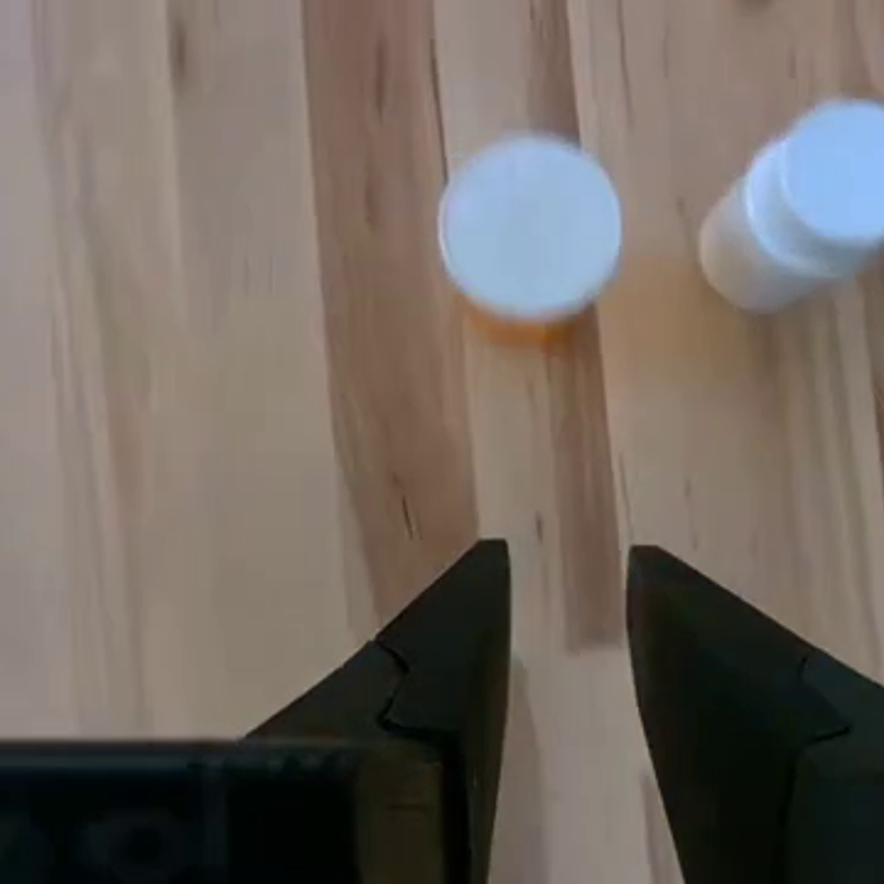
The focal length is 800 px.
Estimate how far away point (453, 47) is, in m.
0.261
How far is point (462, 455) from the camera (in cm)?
25.5
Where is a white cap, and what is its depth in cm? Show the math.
Pixel: (531, 207)
Opposite edges: (529, 136), (529, 322)
Size in the image = 322 − 136 = 186 px
Real size ≈ 4.6 cm
Distance from the camera = focal length × real size ÷ size in the image = 800 × 4.6 ÷ 186 = 19.8 cm
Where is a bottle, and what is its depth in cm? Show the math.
Pixel: (826, 200)
Opposite edges: (764, 151), (860, 266)
Size in the image = √((860 − 764)² + (266 − 151)²) = 150 px
Real size ≈ 3.8 cm
Distance from the camera = focal length × real size ÷ size in the image = 800 × 3.8 ÷ 150 = 20.3 cm
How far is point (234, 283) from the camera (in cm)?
25.5
